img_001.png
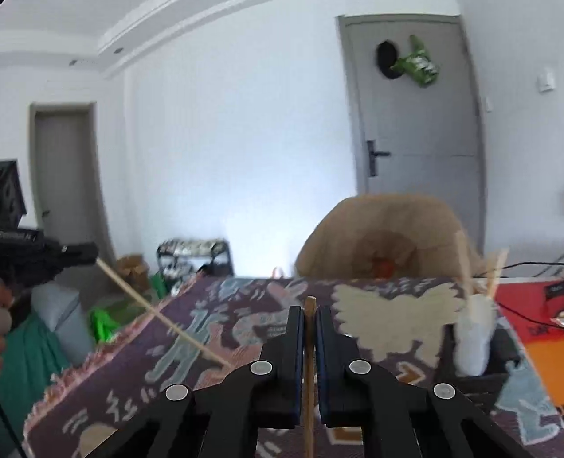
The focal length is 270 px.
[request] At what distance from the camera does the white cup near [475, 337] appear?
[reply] 139 millimetres
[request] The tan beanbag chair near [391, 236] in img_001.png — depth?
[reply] 741 millimetres
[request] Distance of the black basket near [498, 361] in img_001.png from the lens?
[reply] 136 millimetres
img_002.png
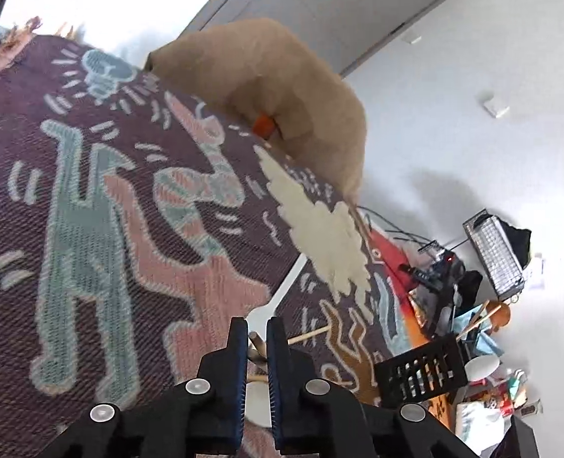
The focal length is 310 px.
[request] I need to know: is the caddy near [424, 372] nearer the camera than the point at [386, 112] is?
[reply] yes
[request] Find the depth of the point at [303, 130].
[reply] 698 millimetres
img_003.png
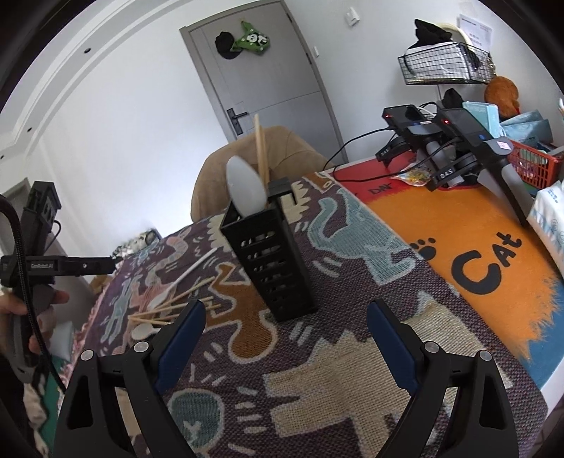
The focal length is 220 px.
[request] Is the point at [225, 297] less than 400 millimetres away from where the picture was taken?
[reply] yes
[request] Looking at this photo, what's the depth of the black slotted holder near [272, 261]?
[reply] 176 millimetres
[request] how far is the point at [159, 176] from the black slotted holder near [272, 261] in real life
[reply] 1882 millimetres
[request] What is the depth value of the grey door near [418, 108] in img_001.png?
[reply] 1436 millimetres
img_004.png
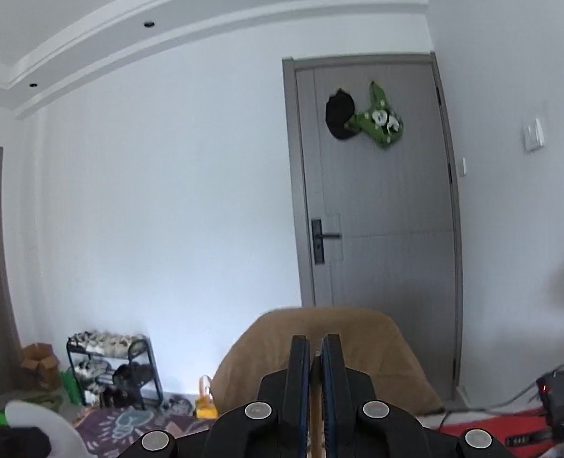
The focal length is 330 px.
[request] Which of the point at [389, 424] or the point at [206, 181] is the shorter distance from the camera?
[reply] the point at [389, 424]
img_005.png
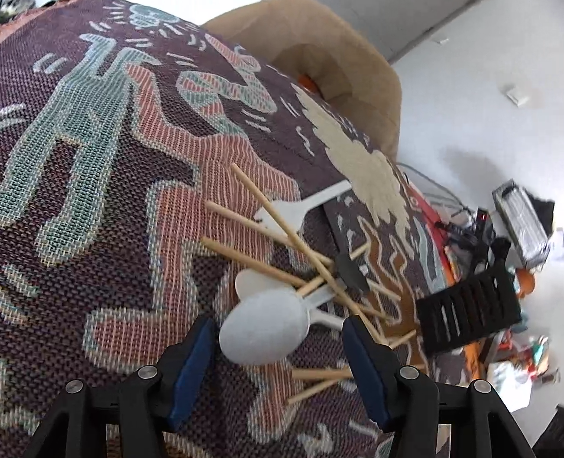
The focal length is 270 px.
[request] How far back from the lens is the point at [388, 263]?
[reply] 279 millimetres
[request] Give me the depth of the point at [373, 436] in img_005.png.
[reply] 141 millimetres
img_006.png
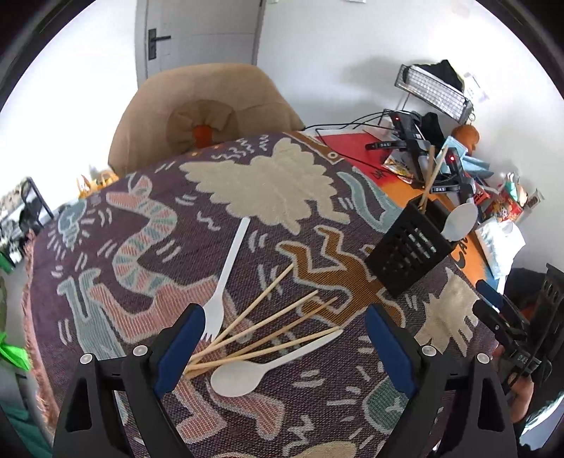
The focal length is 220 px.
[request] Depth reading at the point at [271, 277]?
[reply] 262 millimetres
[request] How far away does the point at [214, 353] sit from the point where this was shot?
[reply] 200 millimetres
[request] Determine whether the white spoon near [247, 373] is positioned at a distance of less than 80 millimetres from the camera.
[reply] no
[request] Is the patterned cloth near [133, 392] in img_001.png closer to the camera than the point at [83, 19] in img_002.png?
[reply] yes
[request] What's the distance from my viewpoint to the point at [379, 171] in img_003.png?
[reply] 453 millimetres
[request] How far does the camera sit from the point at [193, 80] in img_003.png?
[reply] 1232 millimetres
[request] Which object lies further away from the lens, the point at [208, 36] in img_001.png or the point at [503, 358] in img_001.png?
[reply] the point at [208, 36] in img_001.png
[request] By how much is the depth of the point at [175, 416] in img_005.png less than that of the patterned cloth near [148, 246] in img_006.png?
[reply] 198 millimetres
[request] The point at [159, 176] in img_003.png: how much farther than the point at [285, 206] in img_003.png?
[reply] 1151 millimetres
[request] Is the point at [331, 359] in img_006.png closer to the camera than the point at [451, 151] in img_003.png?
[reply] yes
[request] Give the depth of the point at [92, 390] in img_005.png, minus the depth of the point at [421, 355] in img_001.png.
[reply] -257 millimetres
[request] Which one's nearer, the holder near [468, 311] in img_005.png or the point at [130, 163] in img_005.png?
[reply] the point at [130, 163] in img_005.png
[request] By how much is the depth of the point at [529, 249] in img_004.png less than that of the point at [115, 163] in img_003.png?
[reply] 570 millimetres
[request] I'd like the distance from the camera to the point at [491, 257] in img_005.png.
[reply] 482 millimetres
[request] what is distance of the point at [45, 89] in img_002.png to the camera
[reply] 212 millimetres
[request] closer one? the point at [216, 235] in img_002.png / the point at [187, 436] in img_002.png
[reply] the point at [187, 436] in img_002.png
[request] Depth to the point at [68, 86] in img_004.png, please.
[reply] 2000 millimetres
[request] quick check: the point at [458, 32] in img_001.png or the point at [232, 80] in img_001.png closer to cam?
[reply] the point at [458, 32] in img_001.png
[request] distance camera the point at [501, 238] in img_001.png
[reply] 1173 millimetres
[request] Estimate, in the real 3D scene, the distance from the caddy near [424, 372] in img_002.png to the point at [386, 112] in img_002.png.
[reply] 1312 millimetres
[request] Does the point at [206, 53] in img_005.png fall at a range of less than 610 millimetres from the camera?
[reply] yes
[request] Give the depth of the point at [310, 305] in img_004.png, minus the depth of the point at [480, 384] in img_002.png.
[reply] 1094 millimetres
